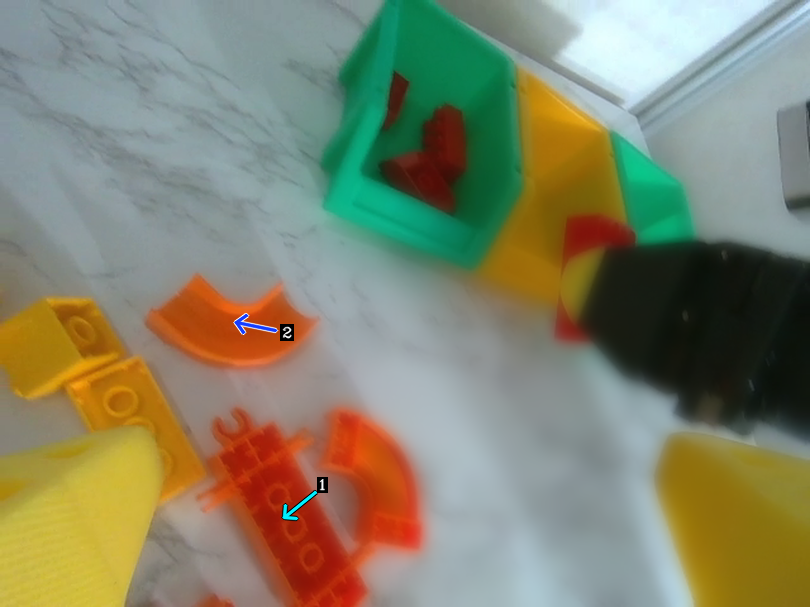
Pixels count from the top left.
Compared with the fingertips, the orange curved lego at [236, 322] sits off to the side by 91 mm to the left.
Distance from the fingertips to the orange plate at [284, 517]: 163 mm.
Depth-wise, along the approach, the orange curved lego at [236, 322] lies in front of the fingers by 150 mm.
